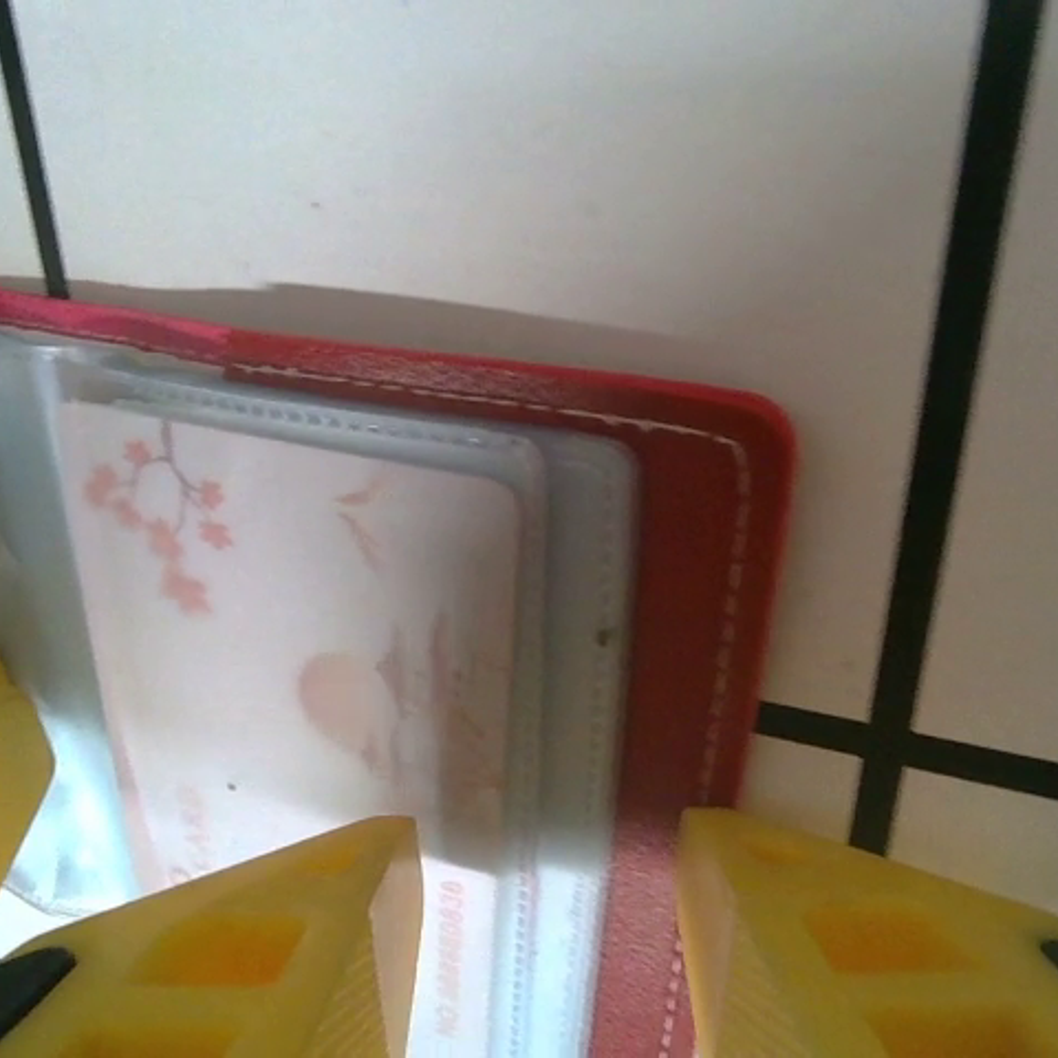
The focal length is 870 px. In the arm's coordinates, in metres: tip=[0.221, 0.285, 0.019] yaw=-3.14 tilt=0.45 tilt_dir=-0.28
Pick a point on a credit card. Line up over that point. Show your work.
Credit card: pixel (333, 640)
Going straight down, the gripper lands at: (570, 827)
Gap right in the image ≈ -0.027 m
Gap up in the image ≈ 0.020 m
Image right, in the arm's axes = (cos(yaw), sin(yaw)) = (cos(-3.14), sin(-3.14)) = (-1.000, -0.002)
Image up, in the arm's axes = (-sin(yaw), cos(yaw)) = (0.002, -1.000)
Move = gap right · image right + gap up · image up = -0.027 · (-1.000, -0.002) + 0.020 · (0.002, -1.000) = (0.027, -0.020) m
New position = tip + move = (0.221, 0.285) + (0.027, -0.020) = (0.248, 0.265) m
Length of the move = √(0.027² + (-0.020)²) = 0.034 m
Lined up before moving (within 0.02 m)? 0.034 ≥ 0.02, so no
